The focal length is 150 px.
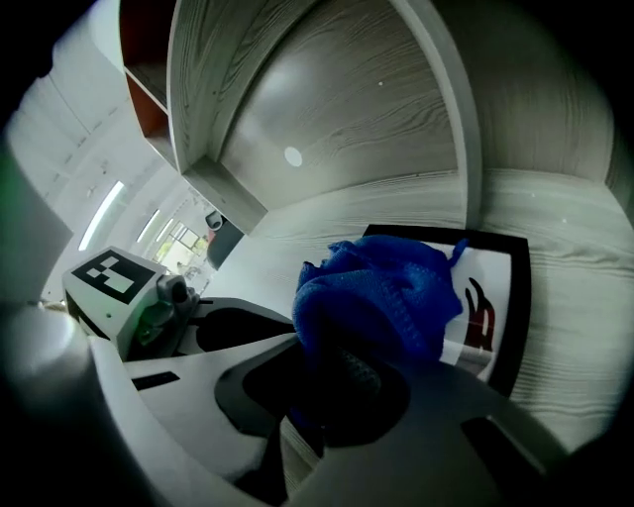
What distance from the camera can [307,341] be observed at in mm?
88

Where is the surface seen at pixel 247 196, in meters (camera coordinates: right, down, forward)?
(-0.272, -0.231, 0.528)

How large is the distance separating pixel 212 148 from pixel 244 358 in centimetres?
58.5

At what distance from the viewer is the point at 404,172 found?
20.7cm

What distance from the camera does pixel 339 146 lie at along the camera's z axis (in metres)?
0.231

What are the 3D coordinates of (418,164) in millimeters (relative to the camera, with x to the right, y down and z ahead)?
(155, -140, 183)

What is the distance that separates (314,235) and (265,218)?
36.3cm

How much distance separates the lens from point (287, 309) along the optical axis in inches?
7.43

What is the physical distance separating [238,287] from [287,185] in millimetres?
307

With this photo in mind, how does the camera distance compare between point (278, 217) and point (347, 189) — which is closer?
point (347, 189)

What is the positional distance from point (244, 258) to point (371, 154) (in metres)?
0.418

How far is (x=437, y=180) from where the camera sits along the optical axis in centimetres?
16.2

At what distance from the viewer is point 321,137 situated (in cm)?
23.0

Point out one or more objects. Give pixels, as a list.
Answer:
- bunched blue cloth (381, 291)

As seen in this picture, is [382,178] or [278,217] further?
[278,217]

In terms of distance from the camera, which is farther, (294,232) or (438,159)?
(294,232)

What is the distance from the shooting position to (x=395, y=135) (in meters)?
0.167

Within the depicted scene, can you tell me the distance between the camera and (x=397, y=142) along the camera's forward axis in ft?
0.571
